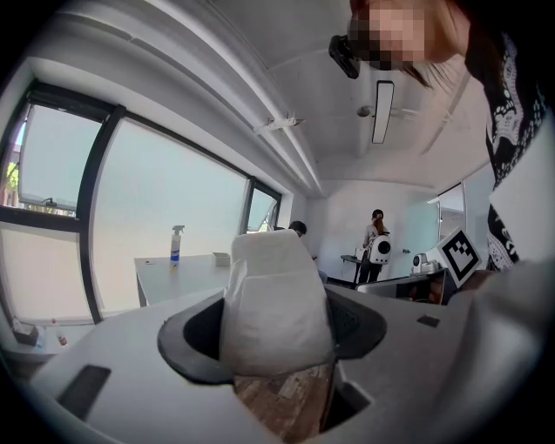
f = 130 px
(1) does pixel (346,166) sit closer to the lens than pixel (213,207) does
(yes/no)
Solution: No.
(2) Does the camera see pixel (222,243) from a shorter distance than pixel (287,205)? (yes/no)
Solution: Yes.
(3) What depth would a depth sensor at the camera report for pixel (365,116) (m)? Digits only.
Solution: 1.43
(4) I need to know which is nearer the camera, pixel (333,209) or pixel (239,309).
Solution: pixel (239,309)
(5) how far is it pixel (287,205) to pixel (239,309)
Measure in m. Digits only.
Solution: 2.44
